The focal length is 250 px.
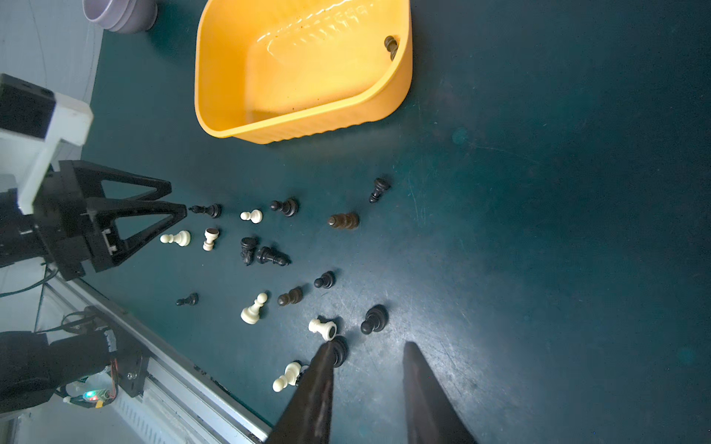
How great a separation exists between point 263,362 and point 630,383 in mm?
338

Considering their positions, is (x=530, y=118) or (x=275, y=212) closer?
(x=530, y=118)

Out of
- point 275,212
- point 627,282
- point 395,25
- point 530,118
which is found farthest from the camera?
point 275,212

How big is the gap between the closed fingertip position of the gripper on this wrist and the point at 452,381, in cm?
17.1

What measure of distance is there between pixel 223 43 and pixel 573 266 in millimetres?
417

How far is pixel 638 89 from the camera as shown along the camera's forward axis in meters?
0.186

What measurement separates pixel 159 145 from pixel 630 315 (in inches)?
24.23

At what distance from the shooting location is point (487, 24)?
0.231 m

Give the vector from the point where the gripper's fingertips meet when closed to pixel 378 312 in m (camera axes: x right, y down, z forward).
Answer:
(0.018, 0.037, 0.150)

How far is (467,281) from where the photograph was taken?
222 millimetres

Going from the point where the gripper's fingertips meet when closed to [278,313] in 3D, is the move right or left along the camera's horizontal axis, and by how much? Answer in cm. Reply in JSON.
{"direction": "left", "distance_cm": 9.9}

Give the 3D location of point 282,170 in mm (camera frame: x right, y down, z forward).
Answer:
(-97, -56, 314)

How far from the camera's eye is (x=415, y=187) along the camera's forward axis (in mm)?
246

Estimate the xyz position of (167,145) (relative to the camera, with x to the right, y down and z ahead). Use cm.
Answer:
(-32.1, -11.2, 41.4)

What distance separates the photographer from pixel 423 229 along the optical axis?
240 mm

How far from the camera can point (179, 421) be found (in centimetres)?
34.9

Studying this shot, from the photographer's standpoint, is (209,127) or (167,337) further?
(167,337)

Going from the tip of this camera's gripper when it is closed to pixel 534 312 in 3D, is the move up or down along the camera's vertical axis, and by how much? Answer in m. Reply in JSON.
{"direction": "down", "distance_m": 0.021}

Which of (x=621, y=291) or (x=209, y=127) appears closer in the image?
(x=621, y=291)

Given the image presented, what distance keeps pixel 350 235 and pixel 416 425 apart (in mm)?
202

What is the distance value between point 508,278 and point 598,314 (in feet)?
0.203

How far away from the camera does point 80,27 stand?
20.26 inches

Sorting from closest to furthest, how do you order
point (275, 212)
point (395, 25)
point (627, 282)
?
point (627, 282) → point (395, 25) → point (275, 212)

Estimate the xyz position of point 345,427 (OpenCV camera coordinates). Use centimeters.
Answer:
(-1.5, 20.1, 25.6)

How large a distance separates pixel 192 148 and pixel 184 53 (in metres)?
0.161

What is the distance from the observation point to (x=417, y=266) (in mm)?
240

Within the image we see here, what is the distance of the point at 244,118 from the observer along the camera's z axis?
325mm
